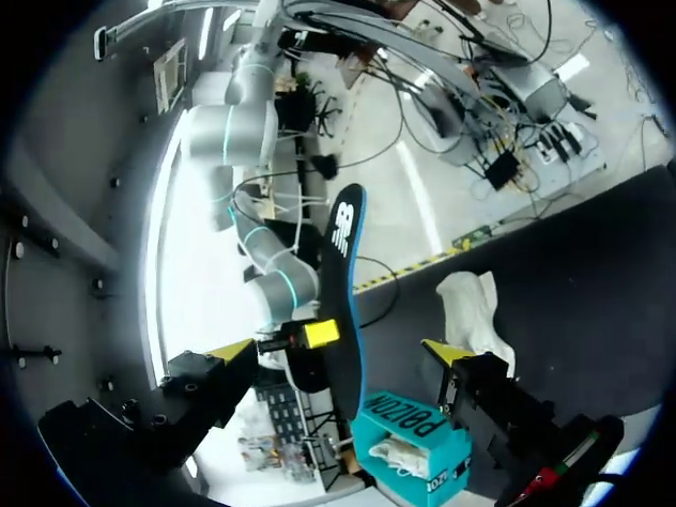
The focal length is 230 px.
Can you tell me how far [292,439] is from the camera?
6.927 feet

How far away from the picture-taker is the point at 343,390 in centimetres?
21.7

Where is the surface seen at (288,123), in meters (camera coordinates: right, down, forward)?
(-0.780, -2.042, 3.068)

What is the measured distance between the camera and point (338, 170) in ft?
8.914

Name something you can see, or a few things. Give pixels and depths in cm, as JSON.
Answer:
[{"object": "insole", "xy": [342, 287], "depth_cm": 21.3}, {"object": "shoe", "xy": [475, 305], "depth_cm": 34.3}]

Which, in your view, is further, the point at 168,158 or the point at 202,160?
the point at 168,158

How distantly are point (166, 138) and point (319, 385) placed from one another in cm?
428.5

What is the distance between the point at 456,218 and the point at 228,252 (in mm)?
2914

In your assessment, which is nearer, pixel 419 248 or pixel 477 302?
pixel 477 302

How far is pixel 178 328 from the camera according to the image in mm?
2408

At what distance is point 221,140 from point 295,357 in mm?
364

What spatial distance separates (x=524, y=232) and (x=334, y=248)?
35.7cm

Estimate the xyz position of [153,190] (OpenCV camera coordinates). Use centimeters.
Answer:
(-264.4, -91.8, 234.5)

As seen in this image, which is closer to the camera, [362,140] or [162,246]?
[362,140]

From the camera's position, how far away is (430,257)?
148.5 centimetres

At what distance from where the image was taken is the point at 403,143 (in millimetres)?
1642

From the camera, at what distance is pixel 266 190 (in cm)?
314.1

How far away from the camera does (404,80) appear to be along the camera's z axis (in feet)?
3.391
